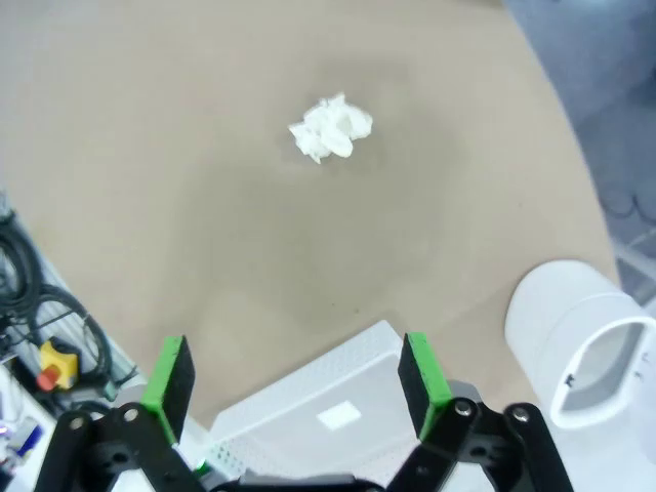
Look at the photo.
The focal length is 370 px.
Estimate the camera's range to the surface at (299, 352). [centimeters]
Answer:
approx. 42.4 centimeters
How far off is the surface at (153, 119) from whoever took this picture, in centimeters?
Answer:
approx. 33.0 centimeters
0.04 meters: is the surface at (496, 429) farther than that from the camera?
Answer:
yes
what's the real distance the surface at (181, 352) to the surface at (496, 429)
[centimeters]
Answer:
approx. 11.1 centimeters
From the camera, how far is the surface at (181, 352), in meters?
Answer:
approx. 0.130 meters
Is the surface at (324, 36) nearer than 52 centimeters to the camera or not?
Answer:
yes
